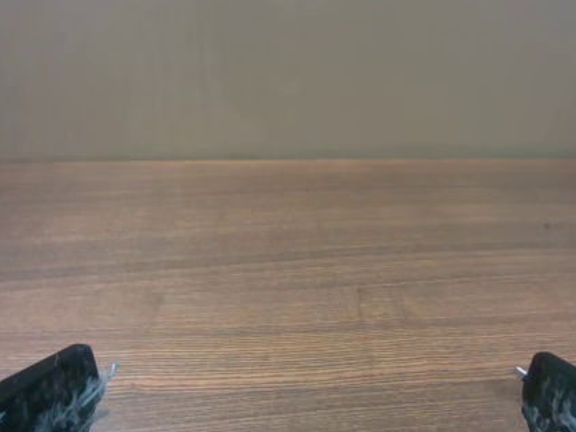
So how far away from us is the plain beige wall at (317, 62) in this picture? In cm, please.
57.0

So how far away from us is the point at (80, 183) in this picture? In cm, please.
56.0

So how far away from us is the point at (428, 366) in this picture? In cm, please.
30.8

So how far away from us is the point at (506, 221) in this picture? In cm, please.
47.7

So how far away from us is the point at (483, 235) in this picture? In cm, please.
45.3

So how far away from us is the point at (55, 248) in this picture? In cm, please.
43.8

